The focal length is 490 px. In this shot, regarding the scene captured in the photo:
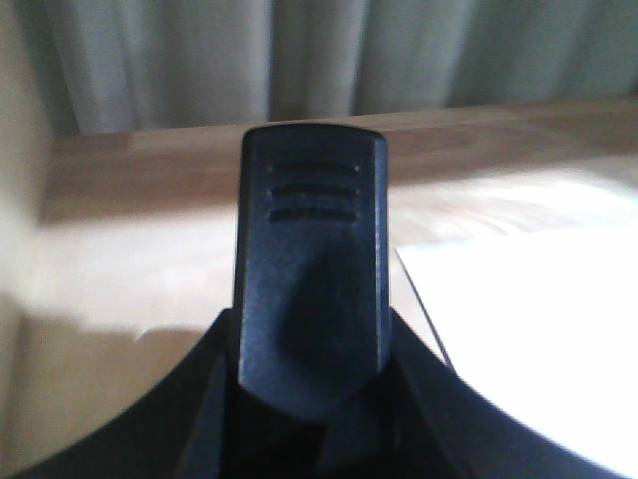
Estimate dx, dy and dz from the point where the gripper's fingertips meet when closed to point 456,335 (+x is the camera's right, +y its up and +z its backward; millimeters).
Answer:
(78, -33, -140)

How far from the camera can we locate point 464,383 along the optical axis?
91 millimetres

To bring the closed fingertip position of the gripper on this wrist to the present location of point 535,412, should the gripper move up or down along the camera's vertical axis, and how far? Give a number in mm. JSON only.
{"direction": "down", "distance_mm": 61}

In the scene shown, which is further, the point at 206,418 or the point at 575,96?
the point at 575,96

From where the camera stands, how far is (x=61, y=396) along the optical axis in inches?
8.66

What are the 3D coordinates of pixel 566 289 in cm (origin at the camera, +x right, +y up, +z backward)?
(15.3, -4.3, -29.1)

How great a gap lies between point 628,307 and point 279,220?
0.881ft

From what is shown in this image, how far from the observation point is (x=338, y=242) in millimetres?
101

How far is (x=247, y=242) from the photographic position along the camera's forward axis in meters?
0.101

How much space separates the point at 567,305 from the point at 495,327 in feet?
0.165

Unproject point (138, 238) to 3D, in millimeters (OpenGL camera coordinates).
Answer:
(-102, -13, -297)

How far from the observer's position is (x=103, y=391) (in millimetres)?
223

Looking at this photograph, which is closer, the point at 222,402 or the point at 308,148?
the point at 222,402

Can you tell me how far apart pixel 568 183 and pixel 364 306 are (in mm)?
339

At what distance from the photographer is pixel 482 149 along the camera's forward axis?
407mm

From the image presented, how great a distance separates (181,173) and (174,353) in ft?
0.496

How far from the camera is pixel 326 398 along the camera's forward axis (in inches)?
3.55

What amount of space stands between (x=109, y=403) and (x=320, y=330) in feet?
0.542

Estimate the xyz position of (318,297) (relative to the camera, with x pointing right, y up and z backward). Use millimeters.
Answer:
(2, -16, -97)

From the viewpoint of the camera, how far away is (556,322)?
0.271 meters

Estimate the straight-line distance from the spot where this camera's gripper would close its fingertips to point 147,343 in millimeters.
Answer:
149

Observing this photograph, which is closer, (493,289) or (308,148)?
(308,148)

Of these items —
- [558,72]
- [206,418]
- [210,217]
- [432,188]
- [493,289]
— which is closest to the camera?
[206,418]

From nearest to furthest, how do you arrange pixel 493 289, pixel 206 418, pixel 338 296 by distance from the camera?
pixel 206 418
pixel 338 296
pixel 493 289

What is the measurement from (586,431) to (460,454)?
196mm

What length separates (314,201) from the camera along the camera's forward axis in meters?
0.103

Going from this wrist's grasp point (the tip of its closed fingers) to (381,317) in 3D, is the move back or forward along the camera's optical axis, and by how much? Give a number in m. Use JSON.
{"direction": "back", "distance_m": 0.024}
